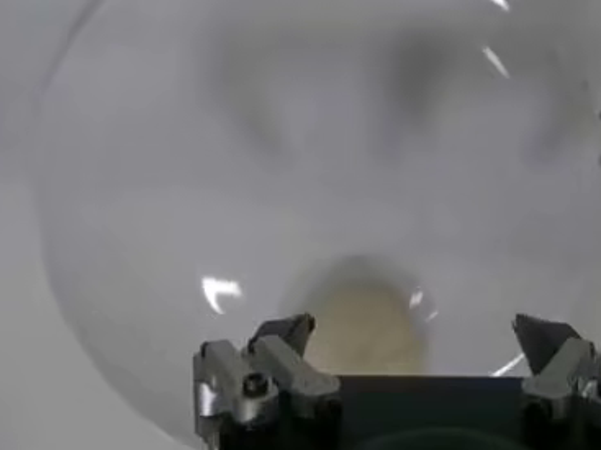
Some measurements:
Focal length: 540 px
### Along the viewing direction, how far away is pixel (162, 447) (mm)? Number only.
338

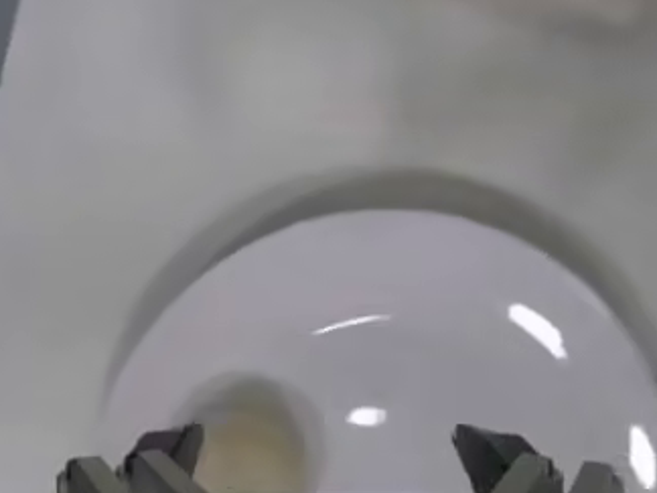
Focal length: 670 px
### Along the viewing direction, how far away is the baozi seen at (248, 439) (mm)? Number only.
348

